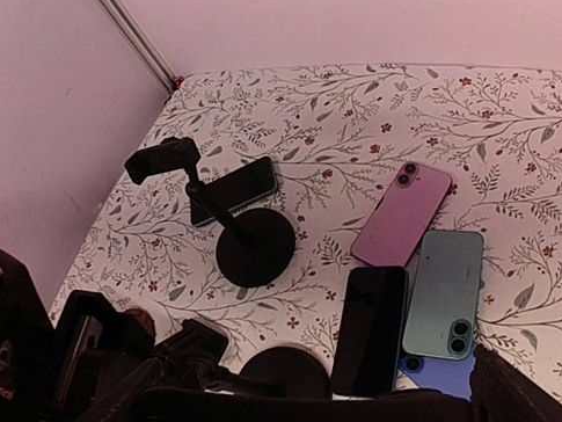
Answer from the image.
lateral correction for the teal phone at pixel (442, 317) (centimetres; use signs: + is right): +12.8
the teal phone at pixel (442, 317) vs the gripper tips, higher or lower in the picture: higher
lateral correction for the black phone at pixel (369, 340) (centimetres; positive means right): +5.5
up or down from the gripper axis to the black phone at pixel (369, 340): down
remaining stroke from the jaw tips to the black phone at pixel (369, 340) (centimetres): 21.4
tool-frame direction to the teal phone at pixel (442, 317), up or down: down
